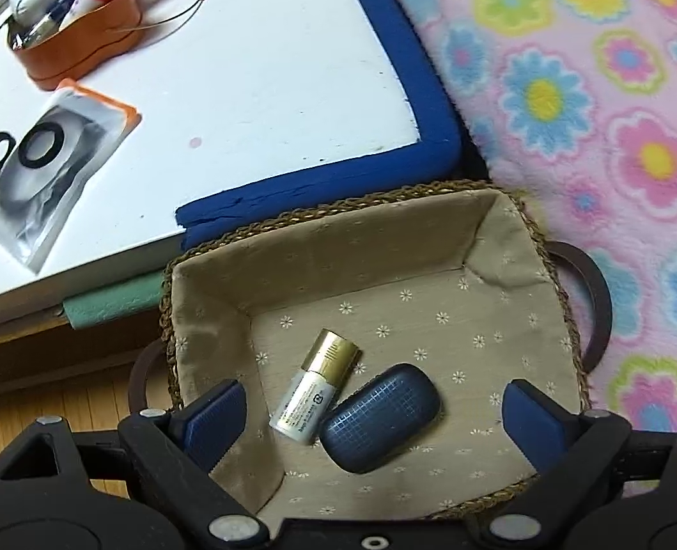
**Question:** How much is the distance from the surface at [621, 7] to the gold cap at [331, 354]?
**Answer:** Approximately 0.328 meters.

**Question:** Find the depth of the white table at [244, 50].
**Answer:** Approximately 0.382 meters.

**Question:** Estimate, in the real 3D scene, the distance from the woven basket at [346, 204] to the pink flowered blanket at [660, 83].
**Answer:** Approximately 0.219 meters.

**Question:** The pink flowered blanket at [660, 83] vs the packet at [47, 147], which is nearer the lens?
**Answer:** The pink flowered blanket.

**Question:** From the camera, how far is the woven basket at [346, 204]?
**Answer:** Approximately 0.281 meters.

